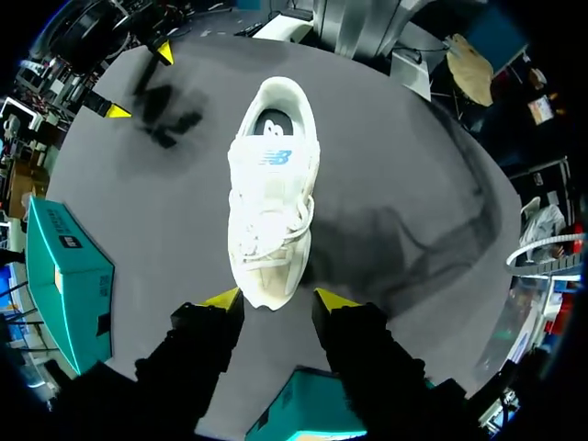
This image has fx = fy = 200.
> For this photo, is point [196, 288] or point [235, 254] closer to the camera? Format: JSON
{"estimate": "point [235, 254]"}
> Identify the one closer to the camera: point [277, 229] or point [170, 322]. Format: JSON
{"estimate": "point [277, 229]"}
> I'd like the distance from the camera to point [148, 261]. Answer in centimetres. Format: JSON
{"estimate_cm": 27.5}
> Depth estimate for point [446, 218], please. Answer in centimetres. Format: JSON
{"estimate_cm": 28.0}
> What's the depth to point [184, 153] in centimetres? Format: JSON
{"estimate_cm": 29.2}
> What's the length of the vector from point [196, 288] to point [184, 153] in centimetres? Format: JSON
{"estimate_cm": 22.8}
